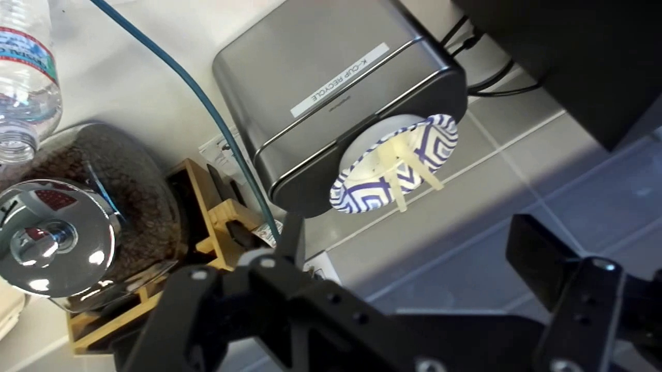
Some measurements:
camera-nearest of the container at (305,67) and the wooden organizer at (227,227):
The container
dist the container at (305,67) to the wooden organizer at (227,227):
26.5 cm
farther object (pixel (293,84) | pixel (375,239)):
Pixel (375,239)
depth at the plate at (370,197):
42.5 cm
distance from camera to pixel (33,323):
68.8 cm
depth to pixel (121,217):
42.8 cm
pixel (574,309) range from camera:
8.7 cm
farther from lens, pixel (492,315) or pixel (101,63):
Pixel (101,63)
